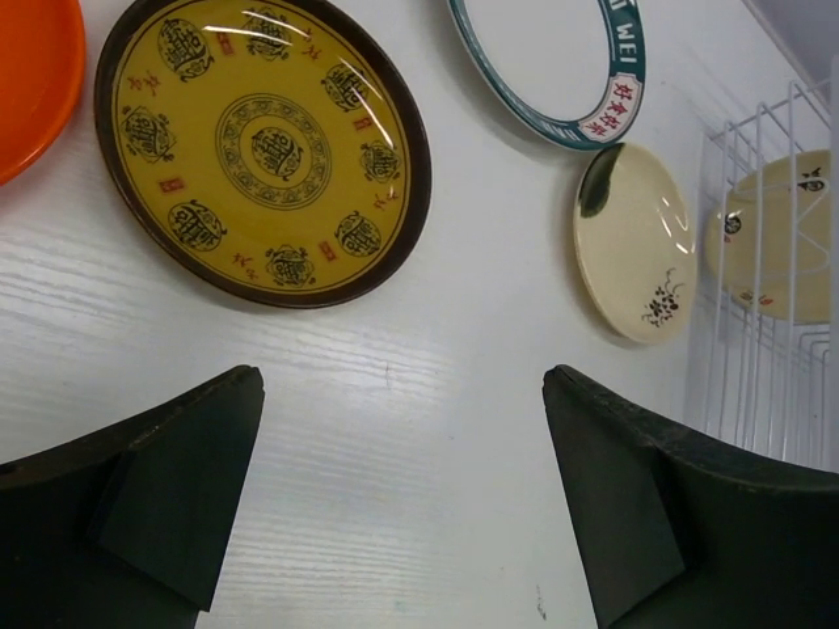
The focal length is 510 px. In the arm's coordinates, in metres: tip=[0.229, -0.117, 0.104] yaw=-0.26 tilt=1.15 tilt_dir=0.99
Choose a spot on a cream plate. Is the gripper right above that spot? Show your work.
Cream plate: at (738, 241)
Spot straight below the gripper: (285, 387)
Error right in the picture ≈ 0.385 m
Error up in the picture ≈ 0.129 m
Picture right, in the arm's axes = (cos(yaw), sin(yaw)) = (cos(-0.26), sin(-0.26)) = (0.966, -0.257)
Picture up, in the arm's axes = (-sin(yaw), cos(yaw)) = (0.257, 0.966)
Move = error right × picture right + error up × picture up = 0.385 × (0.966, -0.257) + 0.129 × (0.257, 0.966) = (0.405, 0.026) m
Goal = tip + move = (0.229, -0.117) + (0.405, 0.026) = (0.634, -0.091) m
Length of the move = √(0.405² + 0.026²) = 0.406 m
Lined up (within 0.02 m)? 0.406 ≥ 0.02, so no
